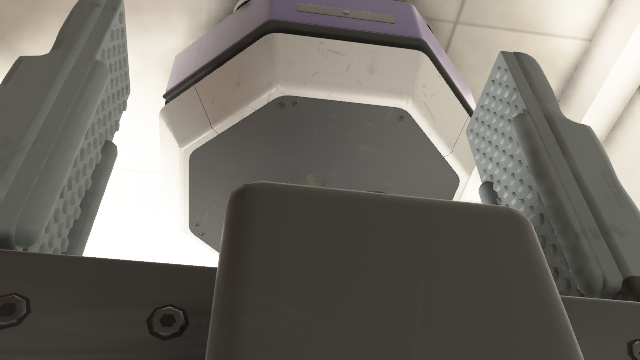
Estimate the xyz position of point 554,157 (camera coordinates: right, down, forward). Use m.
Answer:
(0.049, -0.005, 0.121)

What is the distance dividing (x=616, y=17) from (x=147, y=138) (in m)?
0.837

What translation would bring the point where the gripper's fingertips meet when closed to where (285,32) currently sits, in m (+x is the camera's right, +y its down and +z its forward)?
(-0.043, -0.164, 0.607)

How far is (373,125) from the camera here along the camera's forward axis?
78.0 centimetres

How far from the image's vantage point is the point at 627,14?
2.937 ft

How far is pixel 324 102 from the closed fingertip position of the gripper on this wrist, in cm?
60.0

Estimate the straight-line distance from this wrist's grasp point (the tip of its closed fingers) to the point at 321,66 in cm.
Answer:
60.5

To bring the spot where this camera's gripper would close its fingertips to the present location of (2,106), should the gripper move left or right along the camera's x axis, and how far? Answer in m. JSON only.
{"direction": "left", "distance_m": 0.055}

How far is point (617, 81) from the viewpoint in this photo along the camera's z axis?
0.936 meters

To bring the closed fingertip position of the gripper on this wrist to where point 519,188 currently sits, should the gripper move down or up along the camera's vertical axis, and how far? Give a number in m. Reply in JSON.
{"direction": "down", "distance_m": 0.031}

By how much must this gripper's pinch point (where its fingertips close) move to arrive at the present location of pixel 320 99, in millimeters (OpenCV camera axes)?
(3, -74, 592)

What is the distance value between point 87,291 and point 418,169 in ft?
2.585

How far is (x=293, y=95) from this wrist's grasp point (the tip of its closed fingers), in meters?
0.594

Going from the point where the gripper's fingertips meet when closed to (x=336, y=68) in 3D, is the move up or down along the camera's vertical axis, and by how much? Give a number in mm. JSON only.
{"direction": "up", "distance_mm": 115}

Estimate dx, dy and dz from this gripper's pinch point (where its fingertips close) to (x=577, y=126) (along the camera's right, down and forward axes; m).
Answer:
(0.060, 0.017, -0.026)

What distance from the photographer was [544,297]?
0.169ft

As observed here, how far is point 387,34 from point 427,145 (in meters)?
0.161

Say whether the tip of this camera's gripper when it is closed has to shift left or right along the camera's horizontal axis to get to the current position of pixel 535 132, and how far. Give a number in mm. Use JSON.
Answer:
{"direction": "right", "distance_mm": 49}

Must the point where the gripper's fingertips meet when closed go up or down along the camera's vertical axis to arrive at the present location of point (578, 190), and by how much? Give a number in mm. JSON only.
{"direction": "down", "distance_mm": 31}

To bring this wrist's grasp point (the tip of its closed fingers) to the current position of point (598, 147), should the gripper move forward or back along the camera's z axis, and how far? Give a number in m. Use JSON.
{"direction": "back", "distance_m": 0.030}
